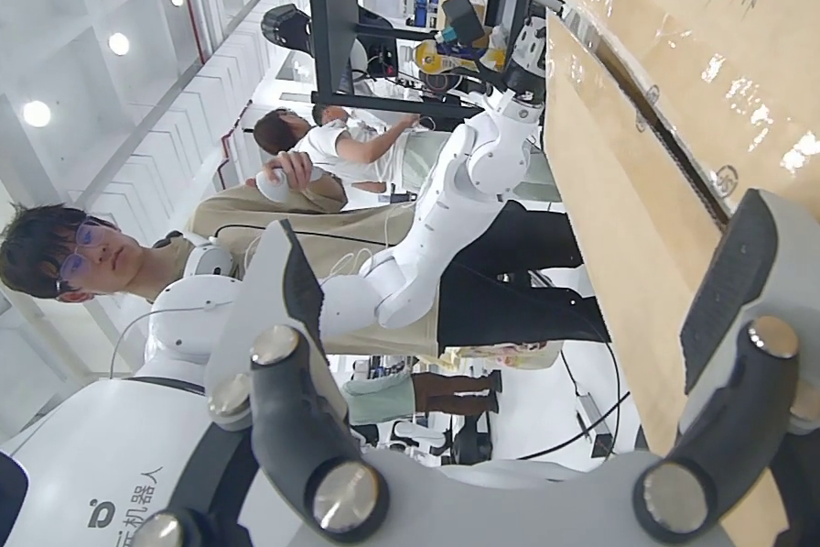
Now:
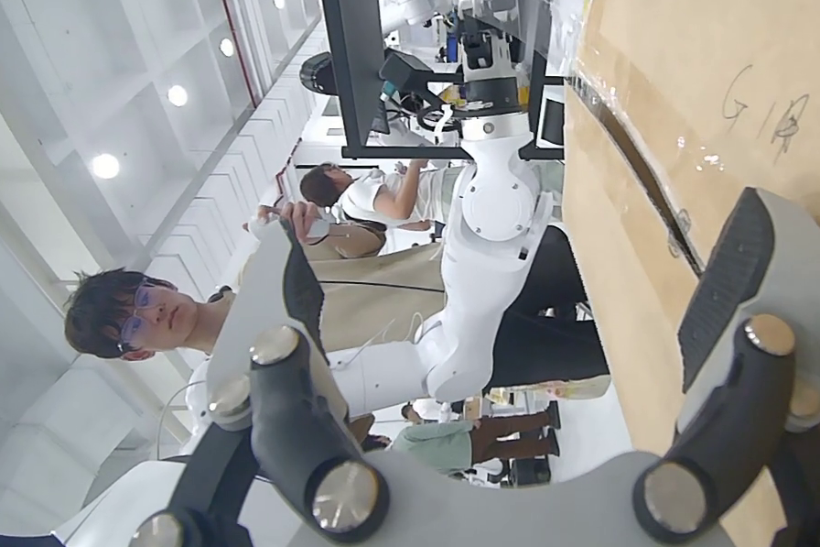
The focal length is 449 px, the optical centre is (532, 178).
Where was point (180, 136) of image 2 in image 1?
[119, 88]
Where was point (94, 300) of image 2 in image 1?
[32, 234]
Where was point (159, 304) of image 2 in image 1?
[102, 244]
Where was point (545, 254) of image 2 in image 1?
[506, 218]
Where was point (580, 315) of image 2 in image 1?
[537, 282]
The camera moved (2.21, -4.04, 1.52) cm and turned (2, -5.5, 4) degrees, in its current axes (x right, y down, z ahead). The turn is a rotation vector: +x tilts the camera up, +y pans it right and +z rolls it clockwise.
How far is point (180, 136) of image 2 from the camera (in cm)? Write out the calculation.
Match in image 1: (119, 88)
Lens distortion: too large to triangulate
Depth by eye ≈ 486.2 cm
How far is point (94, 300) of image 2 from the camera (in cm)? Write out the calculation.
Match in image 1: (32, 234)
Lens distortion: too large to triangulate
Depth by eye ≈ 88.6 cm
